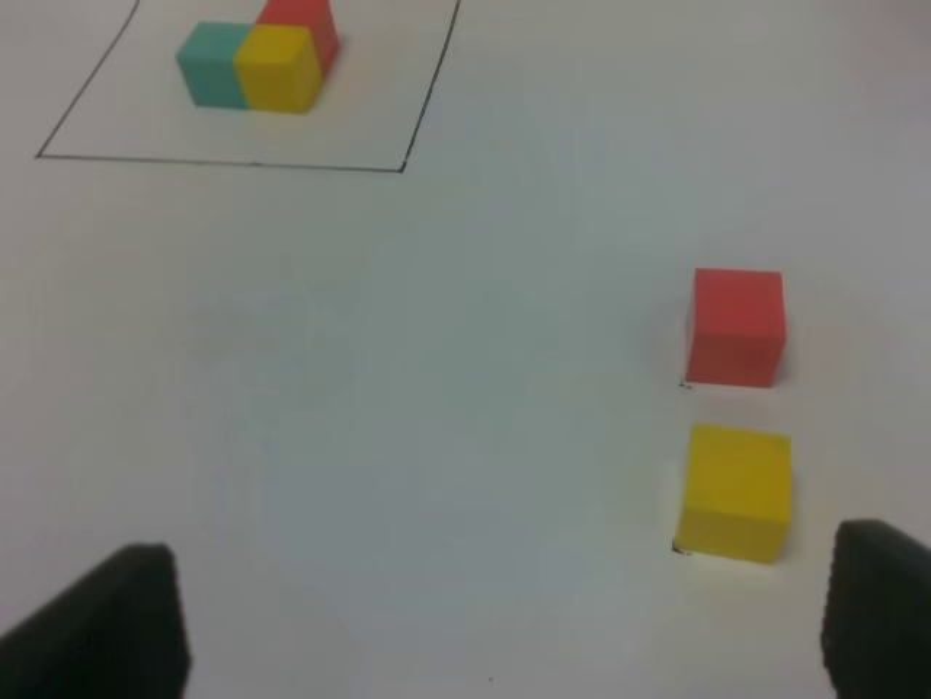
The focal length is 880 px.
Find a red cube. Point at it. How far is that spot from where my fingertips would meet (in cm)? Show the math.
Where the fingertips would meet: pixel (486, 571), depth ≈ 12.0 cm
Red cube: pixel (736, 326), depth ≈ 40.5 cm
Forward = object depth − fingertip depth = 40.5 − 12.0 = 28.5 cm
Right of the fingertips ≈ 12.0 cm
Down from the fingertips ≈ -4.1 cm
Total distance = √(forward² + right² + down²) = √(28.5² + 12.0² + (-4.1)²) = 31.2 cm
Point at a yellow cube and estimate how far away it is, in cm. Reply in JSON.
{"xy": [736, 492], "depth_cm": 35.4}
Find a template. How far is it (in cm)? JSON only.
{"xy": [261, 58], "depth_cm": 57.1}
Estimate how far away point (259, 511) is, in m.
0.410
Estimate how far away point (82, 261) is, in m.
0.527
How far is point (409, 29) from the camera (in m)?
0.655
